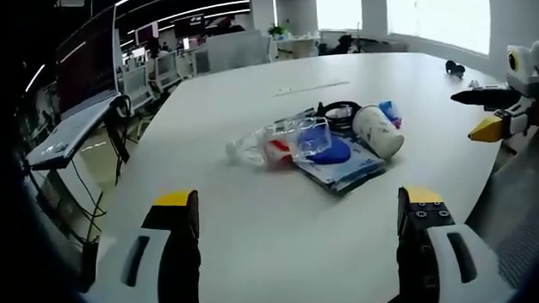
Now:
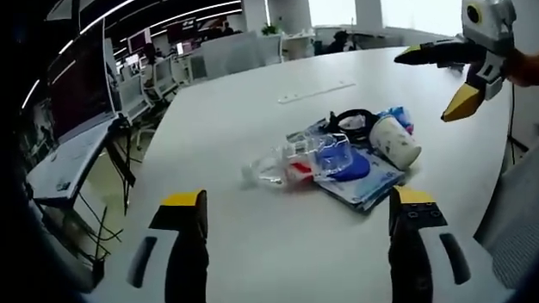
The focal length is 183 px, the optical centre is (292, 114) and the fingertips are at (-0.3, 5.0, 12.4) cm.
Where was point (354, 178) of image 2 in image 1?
[333, 162]
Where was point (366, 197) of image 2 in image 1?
[339, 178]
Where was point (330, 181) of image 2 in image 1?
[308, 162]
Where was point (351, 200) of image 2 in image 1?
[326, 180]
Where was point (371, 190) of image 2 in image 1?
[346, 173]
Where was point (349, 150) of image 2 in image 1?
[328, 133]
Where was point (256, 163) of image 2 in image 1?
[240, 141]
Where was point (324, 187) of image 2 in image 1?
[301, 167]
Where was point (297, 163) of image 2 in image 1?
[276, 140]
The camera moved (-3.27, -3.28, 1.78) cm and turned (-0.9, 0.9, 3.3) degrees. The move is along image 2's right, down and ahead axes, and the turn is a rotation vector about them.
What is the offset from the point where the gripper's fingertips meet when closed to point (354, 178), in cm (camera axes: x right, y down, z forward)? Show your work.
Same point in image 1: (333, 162)
Lens distortion: too large to triangulate
Depth by eye ≈ 26.4 cm
Right of the camera ≈ 9.7 cm
Down from the camera ≈ 10.0 cm
From the fingertips = (right, down, depth) - fingertips = (9.7, 10.0, 26.4) - (-0.3, 5.0, 12.4) = (10.0, 5.0, 14.0) cm
Between the fingers? no
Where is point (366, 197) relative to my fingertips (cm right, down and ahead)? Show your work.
Same point in image 1: (339, 178)
Lens distortion: too large to triangulate
Depth by eye ≈ 20.7 cm
Right of the camera ≈ 9.6 cm
Down from the camera ≈ 10.8 cm
From the fingertips = (right, down, depth) - fingertips = (9.6, 10.8, 20.7) - (-0.3, 5.0, 12.4) = (9.9, 5.8, 8.3) cm
Between the fingers? no
